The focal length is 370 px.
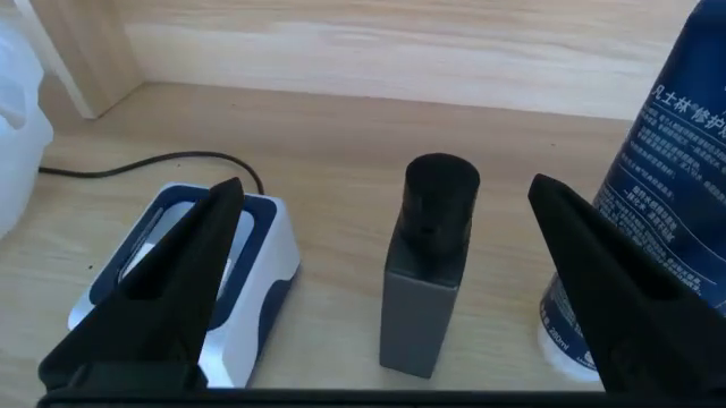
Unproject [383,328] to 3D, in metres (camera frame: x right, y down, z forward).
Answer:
(0.012, 0.067, 0.197)

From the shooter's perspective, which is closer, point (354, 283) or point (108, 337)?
point (108, 337)

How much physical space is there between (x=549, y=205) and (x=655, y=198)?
0.084 metres

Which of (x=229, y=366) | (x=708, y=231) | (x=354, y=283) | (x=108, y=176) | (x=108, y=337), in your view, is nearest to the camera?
(x=108, y=337)

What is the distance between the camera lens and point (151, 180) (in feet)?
1.239

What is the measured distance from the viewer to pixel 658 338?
0.224 feet

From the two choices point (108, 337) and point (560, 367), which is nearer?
point (108, 337)

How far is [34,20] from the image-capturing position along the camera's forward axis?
1.236ft

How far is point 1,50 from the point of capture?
304 millimetres

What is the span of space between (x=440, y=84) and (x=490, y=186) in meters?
0.143

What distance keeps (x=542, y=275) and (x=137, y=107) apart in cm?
51.1

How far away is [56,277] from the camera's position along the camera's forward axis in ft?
0.949

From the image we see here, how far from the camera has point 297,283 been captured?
0.287 metres

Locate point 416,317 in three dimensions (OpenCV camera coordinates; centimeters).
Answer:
(2.7, 5.6, 18.2)

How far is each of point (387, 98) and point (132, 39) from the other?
1.104 feet

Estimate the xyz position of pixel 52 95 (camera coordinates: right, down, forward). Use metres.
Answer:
(-0.420, -0.147, 0.495)

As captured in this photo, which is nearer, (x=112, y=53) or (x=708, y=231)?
(x=708, y=231)

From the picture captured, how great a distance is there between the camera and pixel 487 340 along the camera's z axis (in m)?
0.255

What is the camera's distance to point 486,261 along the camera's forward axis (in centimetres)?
30.7

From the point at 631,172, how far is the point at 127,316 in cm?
19.7

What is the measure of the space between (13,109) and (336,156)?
291 millimetres

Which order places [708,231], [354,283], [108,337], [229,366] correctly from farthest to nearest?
1. [354,283]
2. [229,366]
3. [708,231]
4. [108,337]

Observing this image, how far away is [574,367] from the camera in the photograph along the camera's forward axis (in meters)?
0.221
